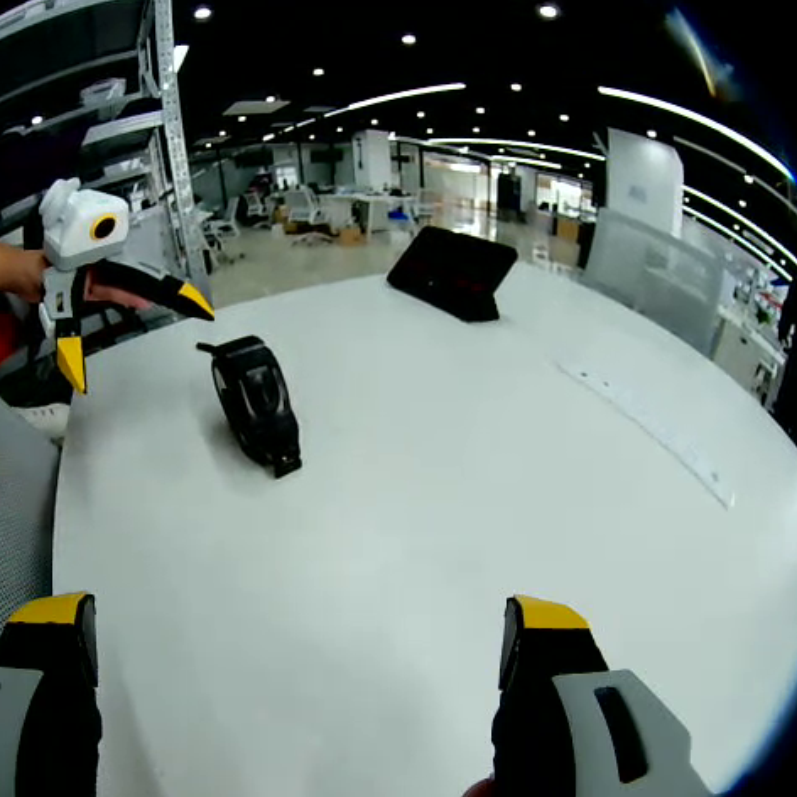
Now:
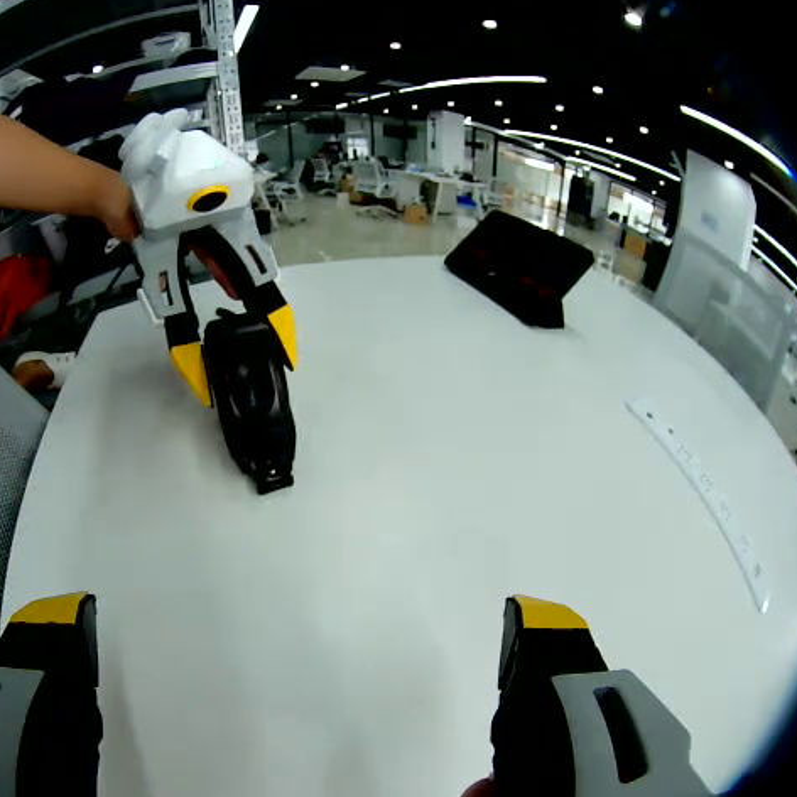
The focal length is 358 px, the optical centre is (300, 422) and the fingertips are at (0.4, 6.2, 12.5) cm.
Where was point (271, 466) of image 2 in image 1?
[282, 454]
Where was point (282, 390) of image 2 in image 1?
[284, 393]
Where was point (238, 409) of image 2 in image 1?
[254, 410]
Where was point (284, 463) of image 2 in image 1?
[294, 450]
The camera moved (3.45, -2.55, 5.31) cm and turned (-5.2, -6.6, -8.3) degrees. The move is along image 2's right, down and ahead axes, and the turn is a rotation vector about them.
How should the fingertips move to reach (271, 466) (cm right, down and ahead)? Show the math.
Same point in image 1: (282, 454)
Lens distortion: small
With the camera's turn undone = (282, 454) rotated by (5.2, 6.6, 8.3) degrees = (321, 422)
Parallax in x = 321 - 271 = 50 px
Pixels from centre = 321 - 300 = 21 px
Depth = (focal length * move right - pixels from centre * move ahead) / parallax = (358 * 3.45 - 21 * 5.31) / 50 = (1235.1 - 111.51) / 50 = 1123.59 / 50 = 22.5 cm
Right of the camera = (x - centre x) * depth / focal length = (271 - 300) * 22.5 / 358 = -1.8 cm
Down from the camera = (y - centre y) * depth / focal length = (466 - 422) * 22.5 / 358 = 2.8 cm
Offset = (right, down, depth) - fingertips = (-1.8, 2.8, 22.5) - (0.4, 6.2, 12.5) = (-2.2, -3.4, 10.0) cm
Between the fingers? no
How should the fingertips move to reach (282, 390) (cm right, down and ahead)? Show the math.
Same point in image 1: (284, 393)
Lens distortion: small
With the camera's turn undone = (284, 393) rotated by (5.2, 6.6, 8.3) degrees = (332, 361)
Parallax in x = 332 - 282 = 50 px
Pixels from centre = 332 - 300 = 32 px
Depth = (focal length * move right - pixels from centre * move ahead) / parallax = (358 * 3.45 - 32 * 5.31) / 50 = (1235.1 - 169.92) / 50 = 1065.18 / 50 = 21.3 cm
Right of the camera = (x - centre x) * depth / focal length = (282 - 300) * 21.3 / 358 = -1.1 cm
Down from the camera = (y - centre y) * depth / focal length = (390 - 422) * 21.3 / 358 = -1.9 cm
Offset = (right, down, depth) - fingertips = (-1.1, -1.9, 21.3) - (0.4, 6.2, 12.5) = (-1.5, -8.1, 8.8) cm
Between the fingers? no
